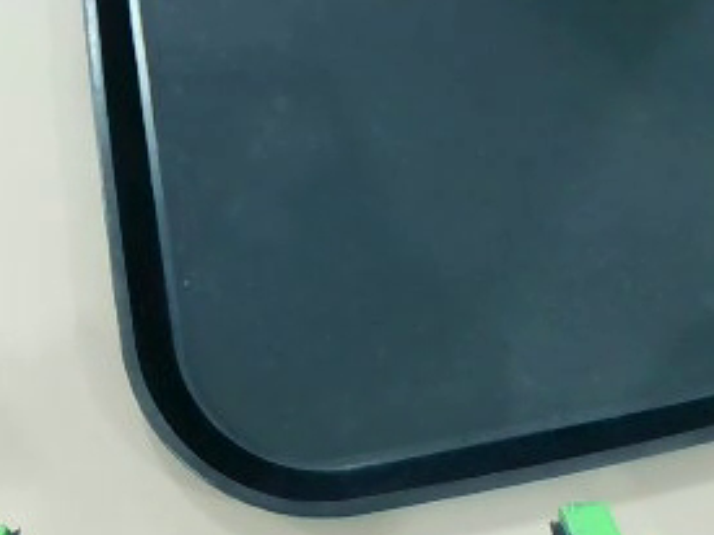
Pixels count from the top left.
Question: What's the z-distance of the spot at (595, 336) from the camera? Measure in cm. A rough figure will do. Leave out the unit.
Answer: 28

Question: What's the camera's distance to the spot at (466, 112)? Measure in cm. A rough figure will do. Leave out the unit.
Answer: 30

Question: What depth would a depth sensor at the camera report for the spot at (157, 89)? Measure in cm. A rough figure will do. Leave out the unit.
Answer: 30

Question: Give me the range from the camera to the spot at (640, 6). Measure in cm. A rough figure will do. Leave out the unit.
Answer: 32

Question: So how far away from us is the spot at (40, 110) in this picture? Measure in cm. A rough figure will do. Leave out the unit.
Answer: 29

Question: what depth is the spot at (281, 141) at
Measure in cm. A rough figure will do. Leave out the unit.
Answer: 29

